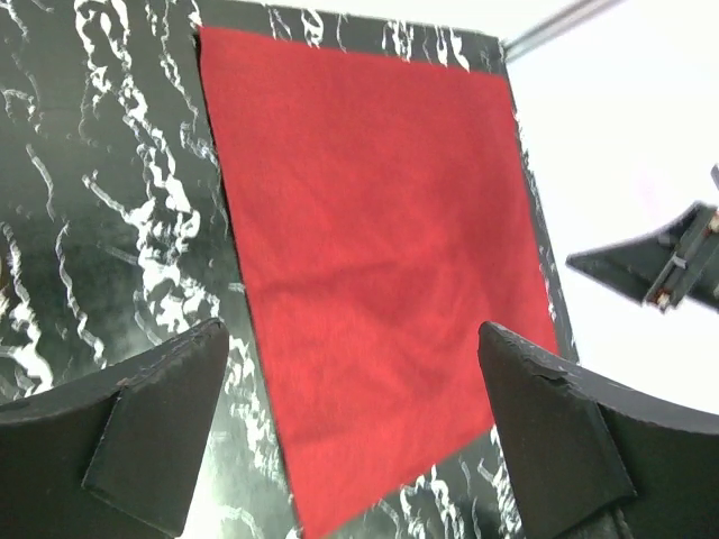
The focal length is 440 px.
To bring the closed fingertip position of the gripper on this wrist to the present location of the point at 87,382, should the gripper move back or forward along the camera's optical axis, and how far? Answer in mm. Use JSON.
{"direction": "back", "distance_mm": 62}

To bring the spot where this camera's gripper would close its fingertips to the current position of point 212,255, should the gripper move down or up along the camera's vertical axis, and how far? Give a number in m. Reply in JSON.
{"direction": "up", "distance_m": 0.035}

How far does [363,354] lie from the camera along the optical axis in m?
0.468

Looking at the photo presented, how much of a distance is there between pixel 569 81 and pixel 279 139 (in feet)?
1.694

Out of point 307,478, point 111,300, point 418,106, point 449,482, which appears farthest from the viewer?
point 418,106

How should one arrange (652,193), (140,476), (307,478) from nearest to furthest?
(140,476) < (307,478) < (652,193)

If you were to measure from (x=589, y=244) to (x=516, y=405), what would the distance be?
28.02 inches

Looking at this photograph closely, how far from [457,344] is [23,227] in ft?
1.510

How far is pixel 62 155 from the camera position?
0.321 meters

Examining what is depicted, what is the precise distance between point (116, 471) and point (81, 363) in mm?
286

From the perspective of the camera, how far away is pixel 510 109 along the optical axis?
0.700m

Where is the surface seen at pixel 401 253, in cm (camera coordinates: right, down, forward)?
(4.7, -2.4, 51.6)

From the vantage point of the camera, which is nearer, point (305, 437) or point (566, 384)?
point (566, 384)

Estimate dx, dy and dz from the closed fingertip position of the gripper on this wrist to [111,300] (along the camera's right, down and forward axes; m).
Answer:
(-0.188, 0.001, 0.181)

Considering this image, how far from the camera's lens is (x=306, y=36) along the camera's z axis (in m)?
0.468

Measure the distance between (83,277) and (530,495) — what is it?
1.087 ft

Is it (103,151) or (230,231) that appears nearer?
(103,151)

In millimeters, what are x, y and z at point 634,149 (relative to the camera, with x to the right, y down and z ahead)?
(410, -186, 650)

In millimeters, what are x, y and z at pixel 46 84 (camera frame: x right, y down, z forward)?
(-232, -139, 319)

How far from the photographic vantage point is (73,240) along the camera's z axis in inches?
12.59

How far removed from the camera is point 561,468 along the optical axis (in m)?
0.092

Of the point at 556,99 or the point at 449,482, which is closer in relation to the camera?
the point at 449,482

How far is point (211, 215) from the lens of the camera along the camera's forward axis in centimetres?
38.5

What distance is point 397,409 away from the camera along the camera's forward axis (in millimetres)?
488

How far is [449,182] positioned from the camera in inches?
23.10

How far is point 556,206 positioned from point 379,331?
1.500ft

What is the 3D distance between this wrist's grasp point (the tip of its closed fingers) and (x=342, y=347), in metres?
0.309
